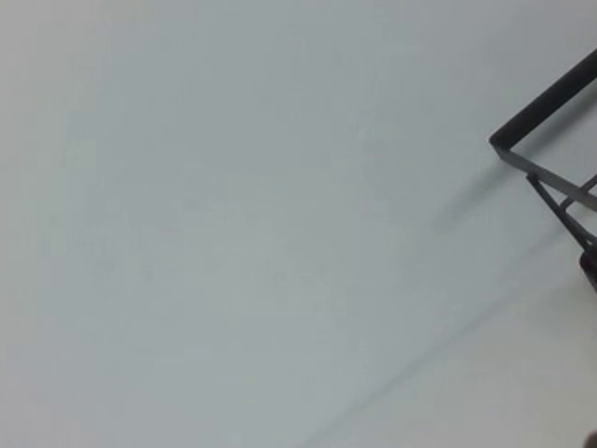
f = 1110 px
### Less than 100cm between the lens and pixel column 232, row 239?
Yes.

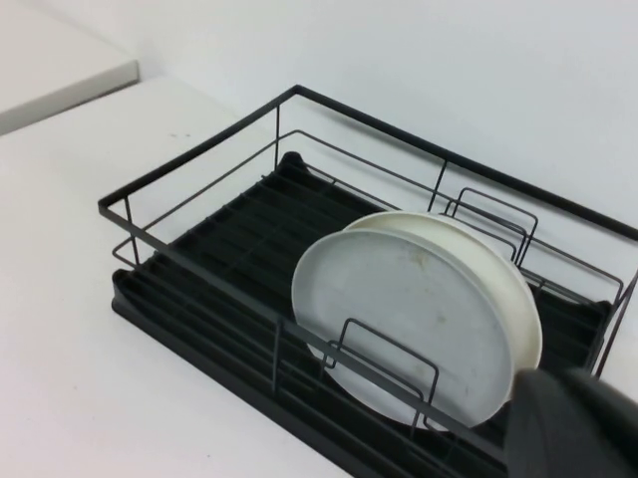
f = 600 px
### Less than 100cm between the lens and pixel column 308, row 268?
Yes.

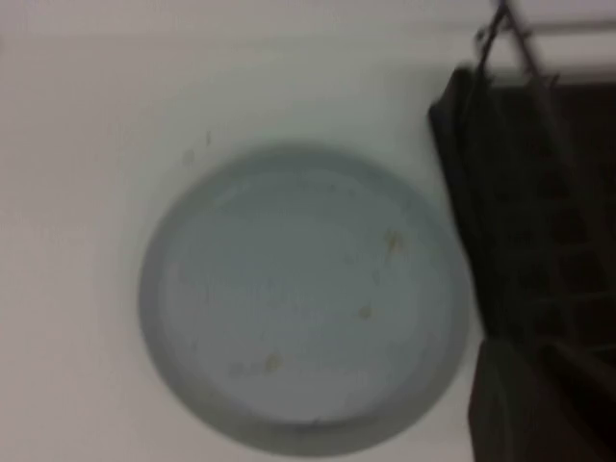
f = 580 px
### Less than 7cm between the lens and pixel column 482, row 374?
No.

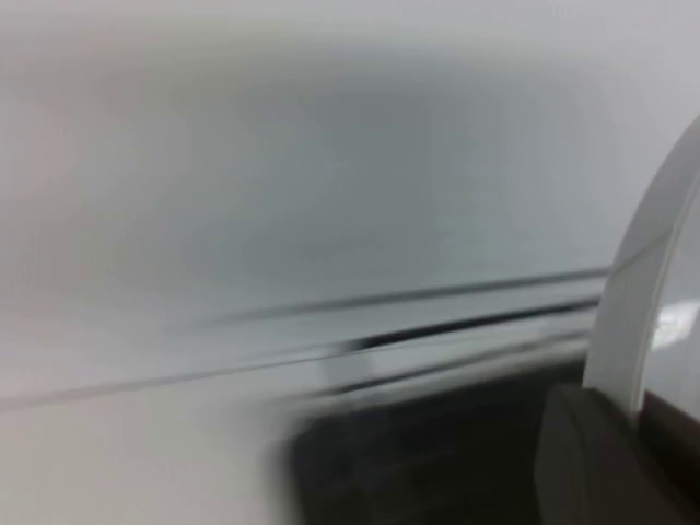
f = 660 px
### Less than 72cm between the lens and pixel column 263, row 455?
Yes.

